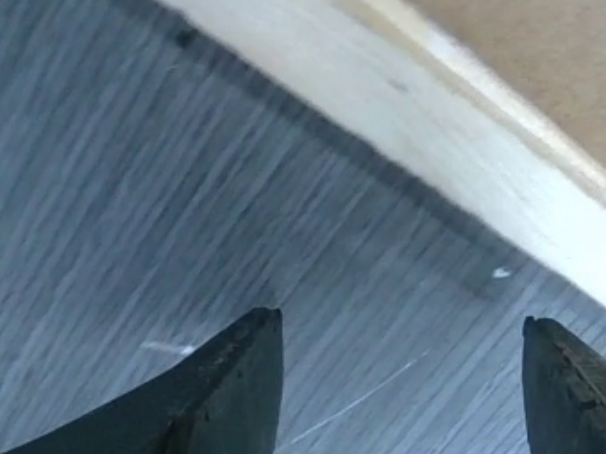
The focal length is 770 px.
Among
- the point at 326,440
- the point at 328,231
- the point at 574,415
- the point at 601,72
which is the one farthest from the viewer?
the point at 326,440

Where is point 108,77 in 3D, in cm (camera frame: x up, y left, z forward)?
(2.4, 3.1, 13.2)

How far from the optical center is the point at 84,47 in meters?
0.130

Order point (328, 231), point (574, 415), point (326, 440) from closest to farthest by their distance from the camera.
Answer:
point (574, 415), point (328, 231), point (326, 440)

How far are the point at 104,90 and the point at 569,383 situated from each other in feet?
0.286

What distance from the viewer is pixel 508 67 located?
0.405ft

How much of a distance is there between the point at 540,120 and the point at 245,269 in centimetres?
6.2

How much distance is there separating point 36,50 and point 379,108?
0.056 meters

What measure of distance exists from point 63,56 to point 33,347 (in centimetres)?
5.9

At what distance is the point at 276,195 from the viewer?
14.3 cm

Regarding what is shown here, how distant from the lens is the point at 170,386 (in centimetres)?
10.6

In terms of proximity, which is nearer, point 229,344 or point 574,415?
point 574,415

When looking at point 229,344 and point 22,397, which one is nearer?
point 229,344

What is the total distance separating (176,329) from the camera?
156mm

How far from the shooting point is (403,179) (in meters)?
0.143

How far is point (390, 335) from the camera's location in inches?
6.27

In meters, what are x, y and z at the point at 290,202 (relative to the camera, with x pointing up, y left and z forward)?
(0.004, 0.002, 0.144)

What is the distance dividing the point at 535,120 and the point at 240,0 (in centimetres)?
5.2

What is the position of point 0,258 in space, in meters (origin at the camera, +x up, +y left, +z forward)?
(-0.006, 0.054, 0.147)

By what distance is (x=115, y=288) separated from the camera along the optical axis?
0.496 ft

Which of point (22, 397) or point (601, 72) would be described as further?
point (22, 397)

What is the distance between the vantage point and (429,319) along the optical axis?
0.517 feet
